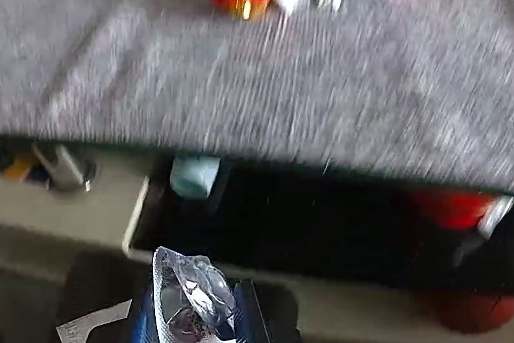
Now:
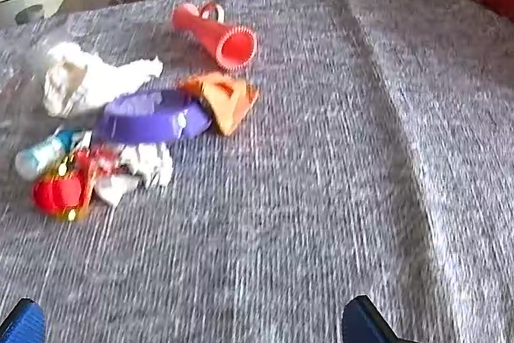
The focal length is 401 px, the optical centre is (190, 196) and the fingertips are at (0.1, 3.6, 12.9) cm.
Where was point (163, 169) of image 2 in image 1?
out of view
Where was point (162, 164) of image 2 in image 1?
out of view
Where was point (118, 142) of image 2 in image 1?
out of view
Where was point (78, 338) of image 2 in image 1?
[260, 104]
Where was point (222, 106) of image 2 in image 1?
out of view
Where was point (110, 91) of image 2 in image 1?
out of view
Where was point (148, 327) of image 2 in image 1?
[338, 99]
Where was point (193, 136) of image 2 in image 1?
out of view
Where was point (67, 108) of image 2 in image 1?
out of view
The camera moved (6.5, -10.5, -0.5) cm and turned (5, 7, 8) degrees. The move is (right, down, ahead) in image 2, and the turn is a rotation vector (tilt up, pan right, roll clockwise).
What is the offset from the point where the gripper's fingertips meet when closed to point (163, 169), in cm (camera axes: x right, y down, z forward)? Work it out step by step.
Same point in image 1: out of view, so can't triangulate
Depth ≈ 24.7 cm
Right of the camera = (x − centre x) × depth ÷ focal length = (163 − 190) × 24.7 ÷ 401 = -1.7 cm
Down from the camera = (y − centre y) × depth ÷ focal length = (169 − 196) × 24.7 ÷ 401 = -1.7 cm
From the fingertips = (right, down, depth) − fingertips = (-1.7, -1.7, 24.7) − (0.1, 3.6, 12.9) = (-1.8, -5.3, 11.8) cm
Would the fingertips close on that exact spot? no
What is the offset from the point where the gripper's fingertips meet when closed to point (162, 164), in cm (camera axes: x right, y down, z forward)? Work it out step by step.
Same point in image 1: out of view, so can't triangulate
Depth ≈ 24.5 cm
Right of the camera = (x − centre x) × depth ÷ focal length = (162 − 190) × 24.5 ÷ 401 = -1.7 cm
Down from the camera = (y − centre y) × depth ÷ focal length = (164 − 196) × 24.5 ÷ 401 = -2.0 cm
From the fingertips = (right, down, depth) − fingertips = (-1.7, -2.0, 24.5) − (0.1, 3.6, 12.9) = (-1.8, -5.6, 11.6) cm
Would the fingertips close on that exact spot? no
